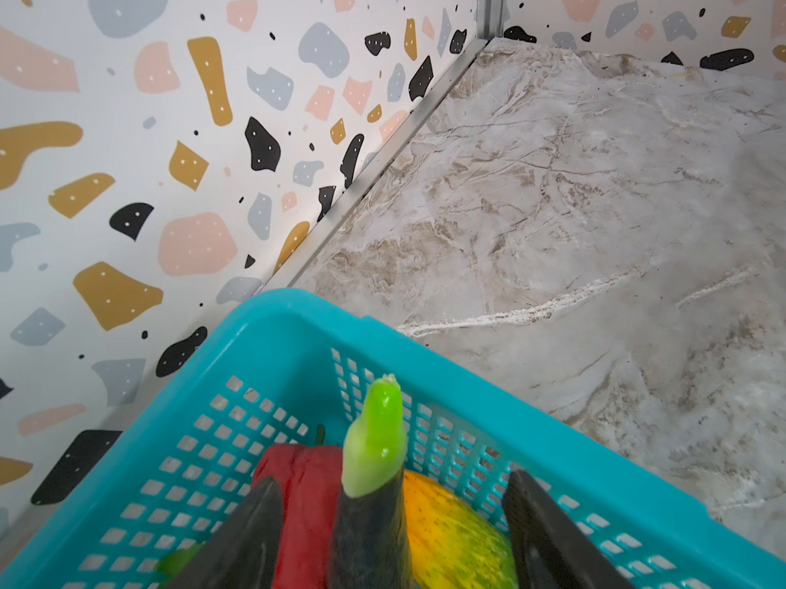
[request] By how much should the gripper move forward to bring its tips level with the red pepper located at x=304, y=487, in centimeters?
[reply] Close to 5.2 cm.
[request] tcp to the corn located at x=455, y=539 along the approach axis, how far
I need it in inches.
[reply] About 1.4 in.
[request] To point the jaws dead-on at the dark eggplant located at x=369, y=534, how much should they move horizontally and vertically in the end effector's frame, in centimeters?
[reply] Go 0.7 cm left and 3.5 cm down.
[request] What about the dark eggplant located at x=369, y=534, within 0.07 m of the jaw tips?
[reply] Yes.
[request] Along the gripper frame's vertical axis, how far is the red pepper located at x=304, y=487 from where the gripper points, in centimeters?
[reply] It's 6.5 cm down in the gripper's frame.
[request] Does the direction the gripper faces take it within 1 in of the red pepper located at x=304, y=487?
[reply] No.
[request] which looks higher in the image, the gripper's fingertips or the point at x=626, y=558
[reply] In the image, the gripper's fingertips appear higher than the point at x=626, y=558.
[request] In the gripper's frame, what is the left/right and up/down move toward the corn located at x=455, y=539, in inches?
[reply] Go 1.2 in right and 3.0 in down.
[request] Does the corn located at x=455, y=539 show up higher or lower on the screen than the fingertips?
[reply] In the 2D image, the corn located at x=455, y=539 appears lower than the fingertips.
